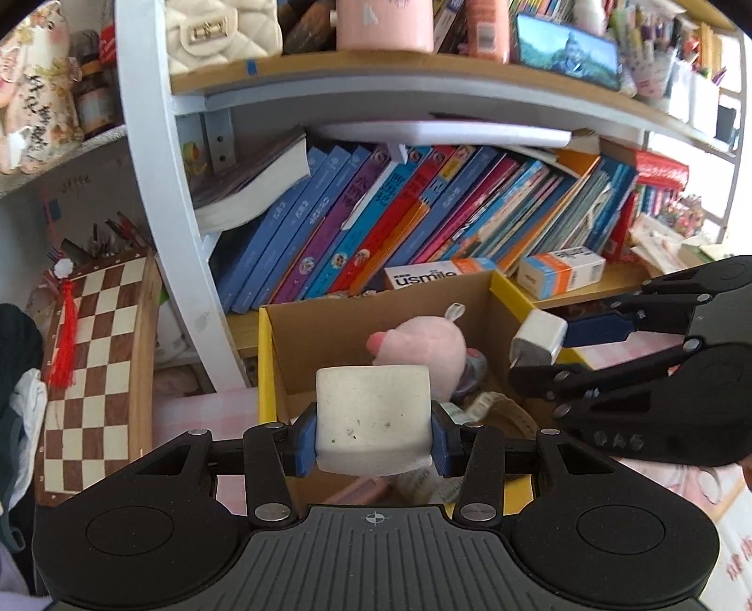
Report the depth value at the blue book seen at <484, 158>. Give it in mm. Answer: 376 mm
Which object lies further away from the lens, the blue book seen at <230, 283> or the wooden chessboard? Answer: the blue book
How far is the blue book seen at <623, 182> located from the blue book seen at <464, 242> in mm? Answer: 321 mm
